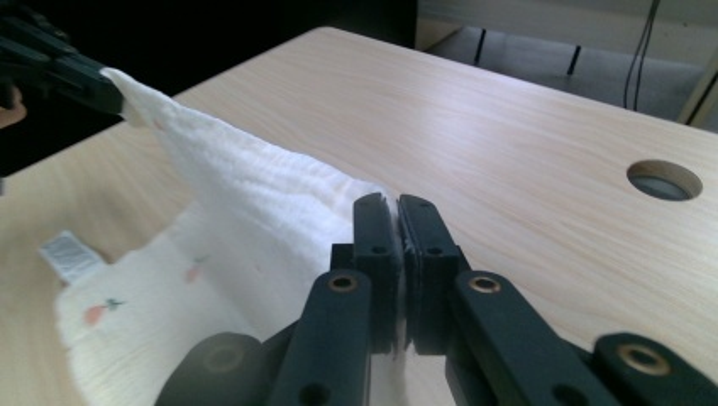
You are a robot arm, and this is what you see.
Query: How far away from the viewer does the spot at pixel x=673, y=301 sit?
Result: 22.7 cm
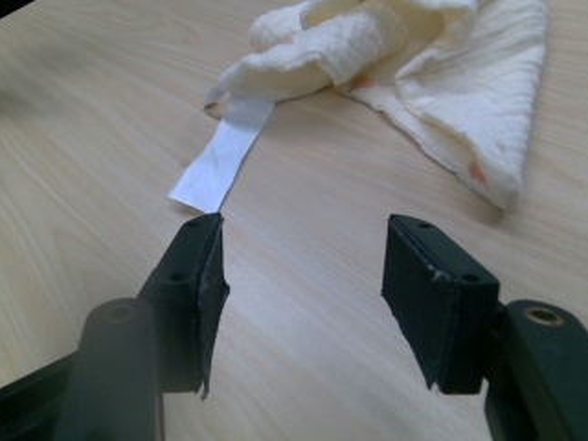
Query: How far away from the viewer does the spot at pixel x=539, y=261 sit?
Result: 16.4 cm
